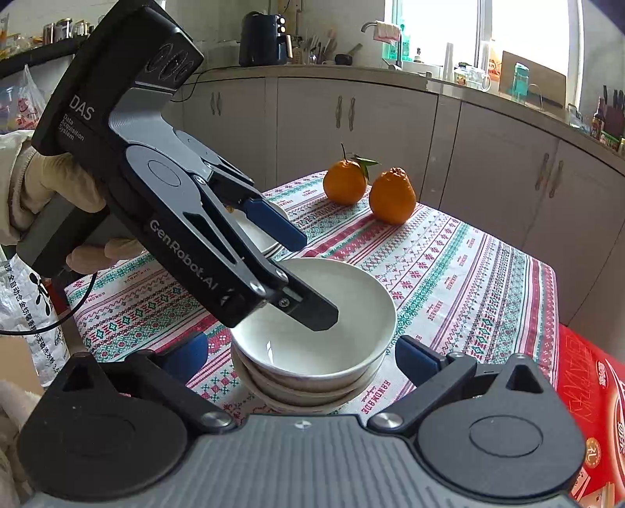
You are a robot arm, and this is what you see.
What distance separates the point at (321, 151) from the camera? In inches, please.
48.6
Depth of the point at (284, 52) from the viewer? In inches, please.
45.9
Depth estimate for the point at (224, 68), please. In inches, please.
51.1
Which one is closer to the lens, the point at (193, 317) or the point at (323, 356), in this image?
point at (323, 356)
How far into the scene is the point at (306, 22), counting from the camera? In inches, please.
51.6
